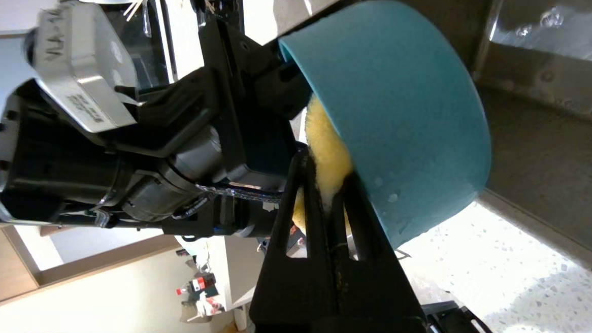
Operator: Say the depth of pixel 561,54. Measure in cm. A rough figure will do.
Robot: 35 cm
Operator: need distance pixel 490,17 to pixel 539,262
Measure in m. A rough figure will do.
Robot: 0.30 m
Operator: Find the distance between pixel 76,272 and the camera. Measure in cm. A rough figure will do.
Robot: 310 cm
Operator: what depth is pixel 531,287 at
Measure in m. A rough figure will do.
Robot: 0.22 m
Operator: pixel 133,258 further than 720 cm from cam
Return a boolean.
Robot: False
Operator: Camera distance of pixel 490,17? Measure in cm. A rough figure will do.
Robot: 39 cm
